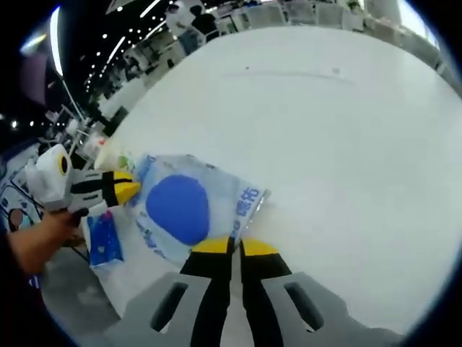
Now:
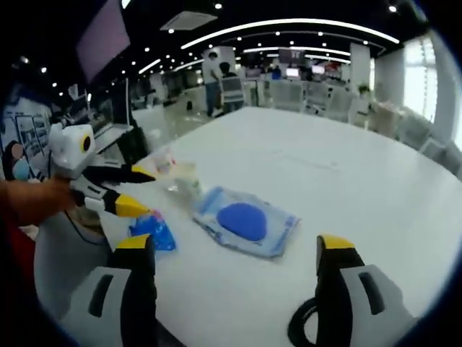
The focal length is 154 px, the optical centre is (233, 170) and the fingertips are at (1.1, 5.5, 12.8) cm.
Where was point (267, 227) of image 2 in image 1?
[210, 216]
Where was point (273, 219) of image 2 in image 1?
[218, 198]
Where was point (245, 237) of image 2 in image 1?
[178, 237]
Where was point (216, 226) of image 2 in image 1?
[146, 221]
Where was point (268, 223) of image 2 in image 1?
[210, 208]
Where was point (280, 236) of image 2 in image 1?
[230, 232]
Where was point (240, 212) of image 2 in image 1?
[171, 193]
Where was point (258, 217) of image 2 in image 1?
[196, 198]
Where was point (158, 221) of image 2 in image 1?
[106, 222]
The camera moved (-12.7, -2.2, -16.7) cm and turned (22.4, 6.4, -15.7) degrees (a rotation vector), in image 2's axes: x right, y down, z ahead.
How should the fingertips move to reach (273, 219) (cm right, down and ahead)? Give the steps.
Match in image 1: (218, 198)
Lens distortion: small
Corrected for the turn = (218, 198) rotated by (-22.4, -6.4, 15.7) degrees = (179, 260)
Shift in x = 179 − 273 = -94 px
Pixels from centre = 179 − 233 = -54 px
Depth = (focal length × move right − pixels from centre × move ahead) ÷ shift = (154 × (-12.7) − (-54) × (-16.7)) ÷ (-94) = (-1955.8 − 901.8) ÷ (-94) = -2857.6 ÷ (-94) = 30.4 cm
Right of the camera ≈ 8.3 cm
Down from the camera ≈ 10.2 cm
Offset = (right, down, depth) − fingertips = (8.3, 10.2, 30.4) − (1.1, 5.5, 12.8) = (7.2, 4.7, 17.6) cm
If I closed now, would that point be between the fingertips? no
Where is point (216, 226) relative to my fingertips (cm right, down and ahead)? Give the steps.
Match in image 1: (146, 221)
Lens distortion: too large to triangulate
Estimated depth ≈ 30.0 cm
Right of the camera ≈ -3.6 cm
Down from the camera ≈ 11.5 cm
Offset = (right, down, depth) − fingertips = (-3.6, 11.5, 30.0) − (1.1, 5.5, 12.8) = (-4.7, 6.0, 17.2) cm
If I closed now, would that point be between the fingertips? no
